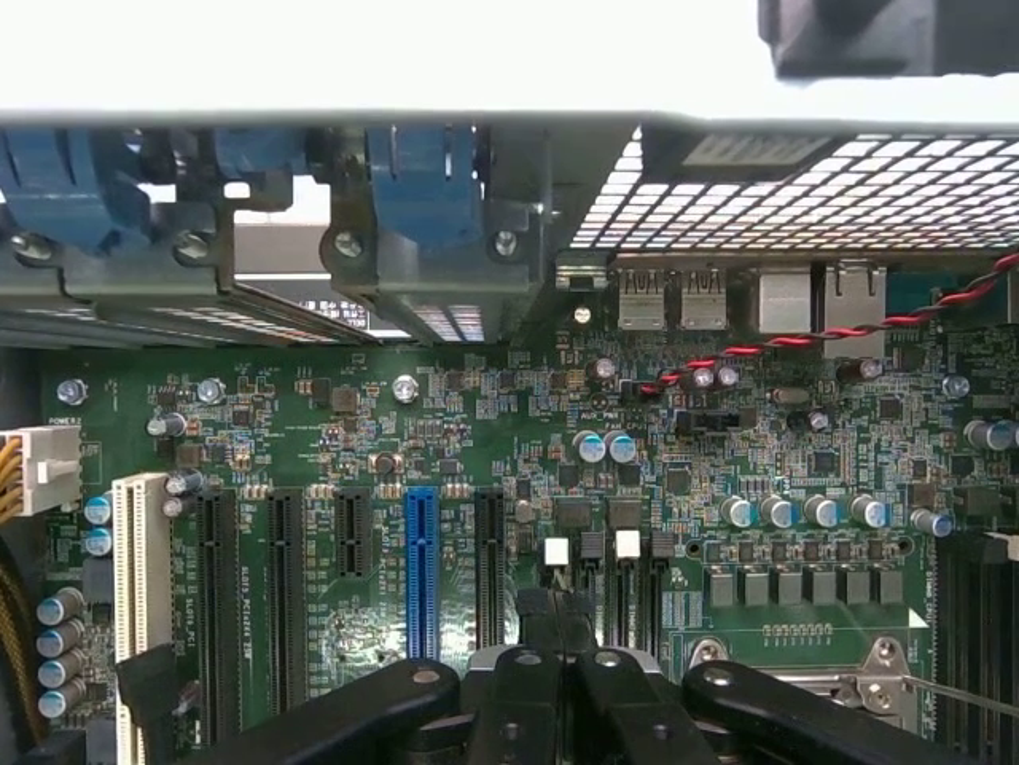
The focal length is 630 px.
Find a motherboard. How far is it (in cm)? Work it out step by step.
Pixel: (355, 509)
Edges: (48, 557), (965, 517)
Size in pixels = √((965 - 48)² + (557 - 517)²) = 918 px
Physical size ≈ 28.2 cm
Depth = focal length × physical size / size in pixels = 630 × 28.2 / 918 = 19.4 cm
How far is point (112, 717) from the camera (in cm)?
18.8
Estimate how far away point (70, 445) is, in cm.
18.3
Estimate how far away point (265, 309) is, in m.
0.105
